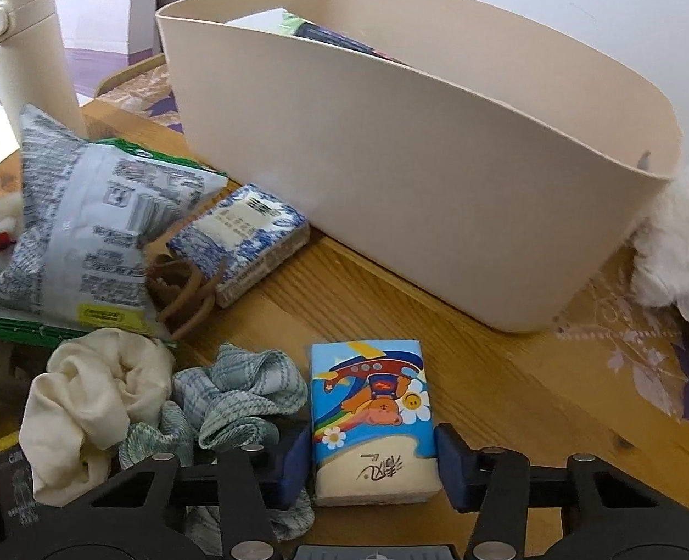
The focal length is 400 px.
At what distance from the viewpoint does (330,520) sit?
12.5cm

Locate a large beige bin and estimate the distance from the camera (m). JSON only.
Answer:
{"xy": [434, 172], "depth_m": 0.133}

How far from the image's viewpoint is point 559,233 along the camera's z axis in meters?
0.118

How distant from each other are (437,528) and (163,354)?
0.396 ft

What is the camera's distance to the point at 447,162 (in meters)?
0.127

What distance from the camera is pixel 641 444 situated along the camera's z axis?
144mm

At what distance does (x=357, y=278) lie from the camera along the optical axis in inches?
7.52

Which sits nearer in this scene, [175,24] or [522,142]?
[522,142]

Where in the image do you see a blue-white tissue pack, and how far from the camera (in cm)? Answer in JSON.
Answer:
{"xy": [242, 238], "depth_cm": 18.1}

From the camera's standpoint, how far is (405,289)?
0.621 ft

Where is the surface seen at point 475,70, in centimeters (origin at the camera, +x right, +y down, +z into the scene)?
(9.5, -16.2, 26.7)

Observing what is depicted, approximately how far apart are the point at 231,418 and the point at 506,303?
11.5 cm

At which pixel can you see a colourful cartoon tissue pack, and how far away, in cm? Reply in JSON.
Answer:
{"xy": [374, 414], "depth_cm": 12.0}

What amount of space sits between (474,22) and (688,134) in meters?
0.188

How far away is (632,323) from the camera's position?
19.0cm

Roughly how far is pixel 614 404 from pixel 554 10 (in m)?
0.282

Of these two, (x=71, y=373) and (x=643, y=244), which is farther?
(x=643, y=244)

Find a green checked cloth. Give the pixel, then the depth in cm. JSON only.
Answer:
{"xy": [236, 397], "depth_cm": 12.5}

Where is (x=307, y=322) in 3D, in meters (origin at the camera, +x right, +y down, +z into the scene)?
(-0.016, 0.018, 0.173)

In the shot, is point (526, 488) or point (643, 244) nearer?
point (526, 488)

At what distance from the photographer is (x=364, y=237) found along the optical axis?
0.593 ft

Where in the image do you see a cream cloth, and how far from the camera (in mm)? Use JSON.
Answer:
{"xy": [94, 403], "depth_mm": 108}
